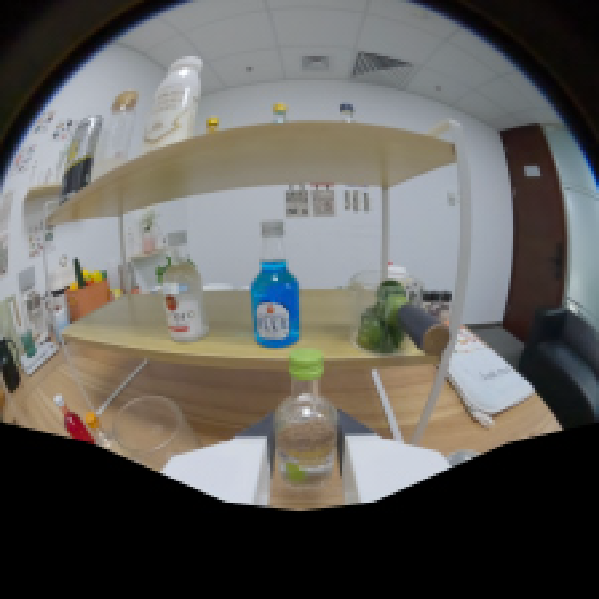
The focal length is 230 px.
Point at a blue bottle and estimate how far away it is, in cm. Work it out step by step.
Location: (276, 292)
Edge pixels: (275, 223), (275, 346)
Apparent size = 346 − 223 = 123 px
Actual size ≈ 9.6 cm
Depth = focal length × actual size ÷ apparent size = 230 × 9.6 ÷ 123 = 18.0 cm
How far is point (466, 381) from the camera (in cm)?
30.8
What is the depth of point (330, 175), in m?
0.251
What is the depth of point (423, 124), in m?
1.504
